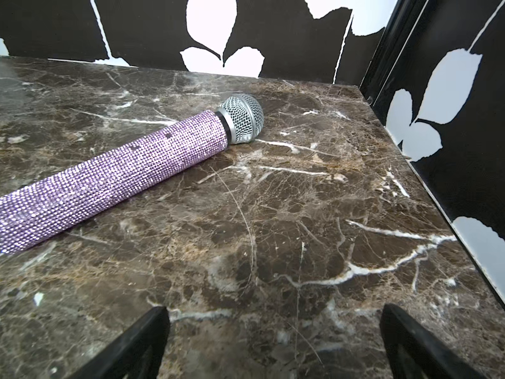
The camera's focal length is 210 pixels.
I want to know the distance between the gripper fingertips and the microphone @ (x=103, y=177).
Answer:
16.4 cm.
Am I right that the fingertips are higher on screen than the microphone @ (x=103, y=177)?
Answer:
No.
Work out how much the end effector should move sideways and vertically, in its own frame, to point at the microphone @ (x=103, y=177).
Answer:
Left by 13.4 cm, up by 2.5 cm.
